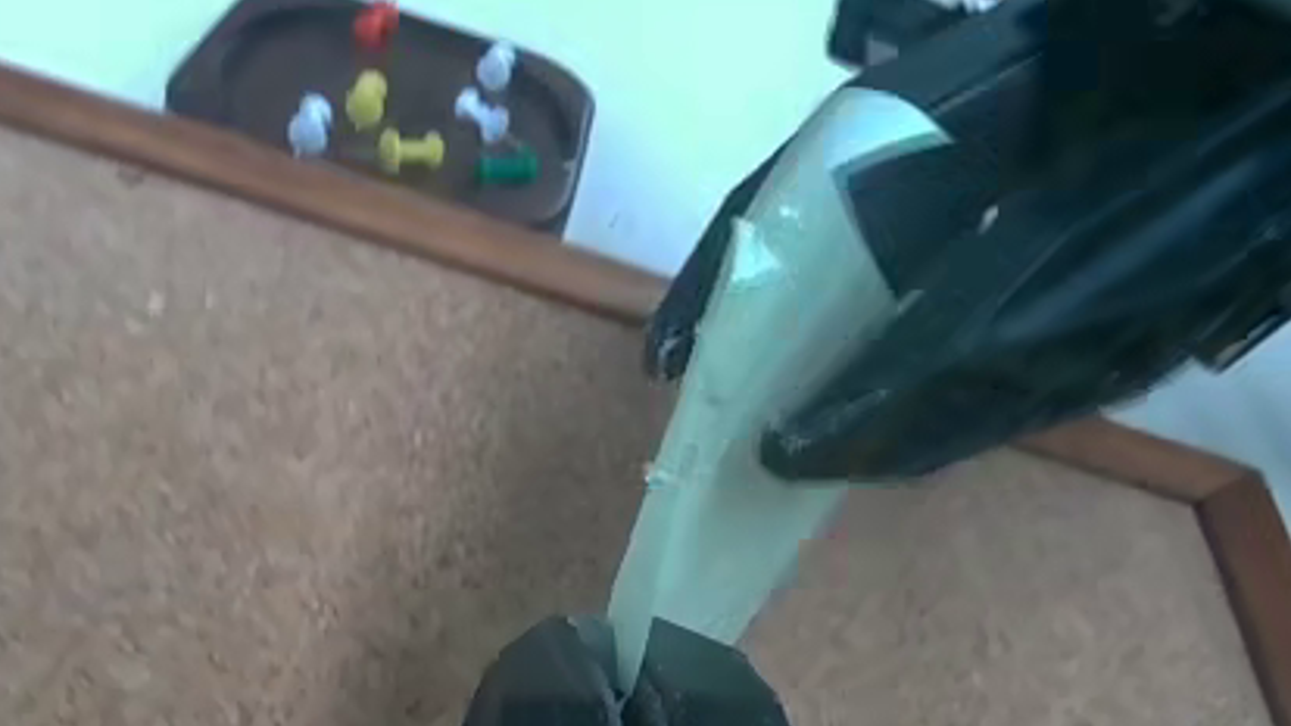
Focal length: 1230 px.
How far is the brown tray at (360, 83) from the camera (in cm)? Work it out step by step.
True size ≈ 8.7 cm
Endpoints: (205, 35), (583, 152)
Apparent size = √((583 - 205)² + (152 - 35)²) = 396 px
Distance from the camera = focal length · true size / apparent size = 1230 · 8.7 / 396 = 27.0 cm
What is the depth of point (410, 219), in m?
0.233
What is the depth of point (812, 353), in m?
0.109
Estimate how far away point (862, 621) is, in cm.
19.0
